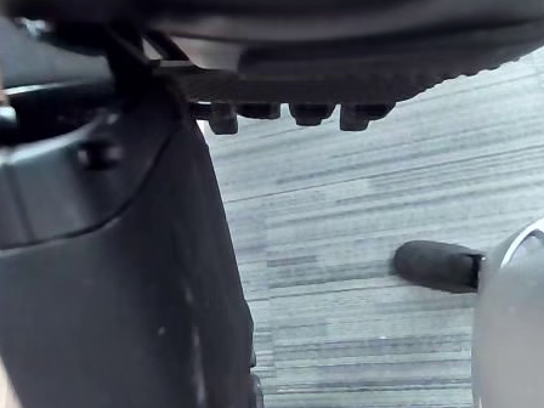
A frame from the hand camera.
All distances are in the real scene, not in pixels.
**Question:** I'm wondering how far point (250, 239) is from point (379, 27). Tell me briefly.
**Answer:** approx 0.63 m

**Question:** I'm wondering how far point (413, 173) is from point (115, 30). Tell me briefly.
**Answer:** approx 0.61 m

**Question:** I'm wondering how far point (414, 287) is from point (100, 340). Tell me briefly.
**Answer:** approx 0.58 m

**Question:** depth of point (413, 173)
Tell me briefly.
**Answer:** 0.60 m.

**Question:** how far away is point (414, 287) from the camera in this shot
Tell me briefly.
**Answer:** About 0.57 m from the camera.

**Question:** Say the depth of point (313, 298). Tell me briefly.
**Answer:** About 0.61 m from the camera.

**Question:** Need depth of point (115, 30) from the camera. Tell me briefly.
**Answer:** It's roughly 0.05 m from the lens.

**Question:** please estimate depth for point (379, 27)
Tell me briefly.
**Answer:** 0.05 m.

